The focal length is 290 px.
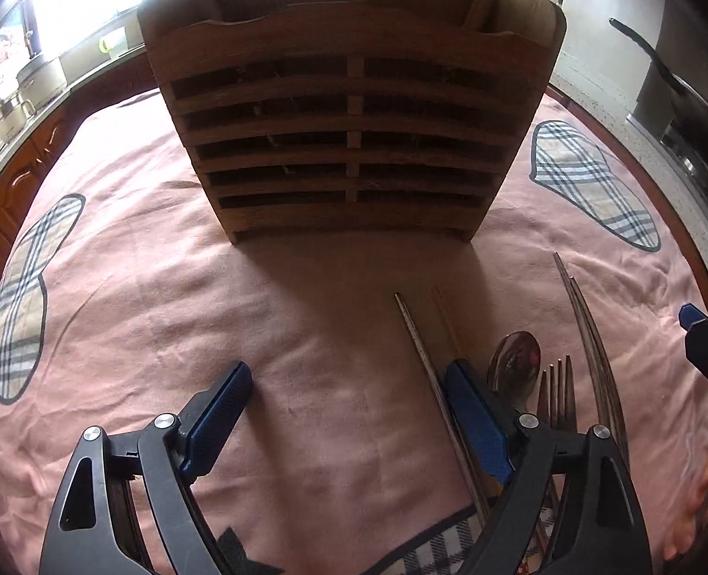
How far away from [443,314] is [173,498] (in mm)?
127

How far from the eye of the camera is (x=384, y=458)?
3.90 inches

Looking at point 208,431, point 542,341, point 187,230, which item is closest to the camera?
point 208,431

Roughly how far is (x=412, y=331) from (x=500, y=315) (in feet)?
0.160

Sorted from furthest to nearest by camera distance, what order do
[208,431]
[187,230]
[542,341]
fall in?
[187,230]
[542,341]
[208,431]

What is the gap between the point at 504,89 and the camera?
0.077 metres

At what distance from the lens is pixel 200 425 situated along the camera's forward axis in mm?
71

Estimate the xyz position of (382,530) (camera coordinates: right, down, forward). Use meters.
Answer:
(0.012, 0.096, 0.083)

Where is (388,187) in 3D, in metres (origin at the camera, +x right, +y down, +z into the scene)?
(0.016, -0.045, 0.123)

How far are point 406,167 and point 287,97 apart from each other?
0.058 meters

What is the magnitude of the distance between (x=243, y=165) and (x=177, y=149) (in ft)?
0.514

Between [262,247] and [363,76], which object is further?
[262,247]

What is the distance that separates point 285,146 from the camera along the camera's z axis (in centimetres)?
10.3

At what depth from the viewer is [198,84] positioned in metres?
0.071

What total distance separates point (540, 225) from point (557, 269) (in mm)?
37

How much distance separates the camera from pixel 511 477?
5.4 cm

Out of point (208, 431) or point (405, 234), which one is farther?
point (405, 234)

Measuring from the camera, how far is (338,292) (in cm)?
13.5

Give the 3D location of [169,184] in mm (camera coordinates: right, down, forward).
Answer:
(-136, -76, 171)

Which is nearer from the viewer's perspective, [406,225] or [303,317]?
[303,317]

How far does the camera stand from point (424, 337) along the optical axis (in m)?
0.126

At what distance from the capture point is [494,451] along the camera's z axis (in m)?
0.068

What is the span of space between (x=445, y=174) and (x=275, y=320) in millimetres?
102
